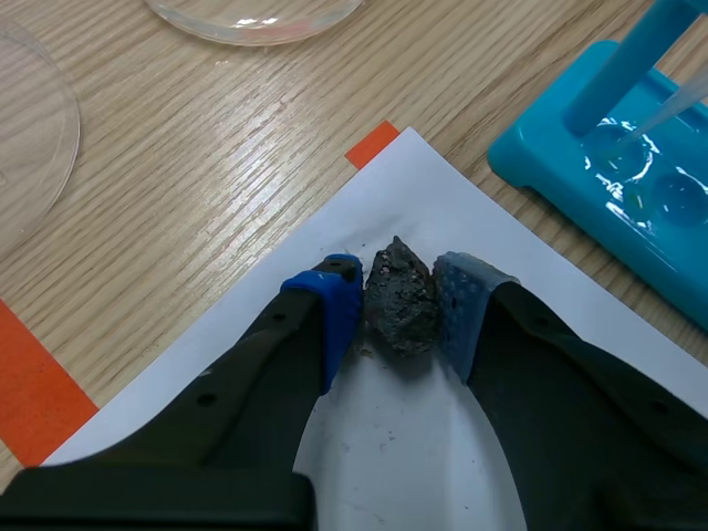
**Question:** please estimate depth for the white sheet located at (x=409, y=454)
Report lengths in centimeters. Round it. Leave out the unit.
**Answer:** 11

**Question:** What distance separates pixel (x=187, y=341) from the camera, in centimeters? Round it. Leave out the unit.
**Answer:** 11

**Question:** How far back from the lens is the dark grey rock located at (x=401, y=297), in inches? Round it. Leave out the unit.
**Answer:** 5

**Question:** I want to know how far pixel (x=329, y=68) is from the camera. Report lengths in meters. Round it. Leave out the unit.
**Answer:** 0.14

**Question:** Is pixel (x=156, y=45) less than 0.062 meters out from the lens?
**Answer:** no

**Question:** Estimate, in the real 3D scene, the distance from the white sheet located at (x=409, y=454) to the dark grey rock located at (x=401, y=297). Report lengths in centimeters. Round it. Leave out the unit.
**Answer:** 4

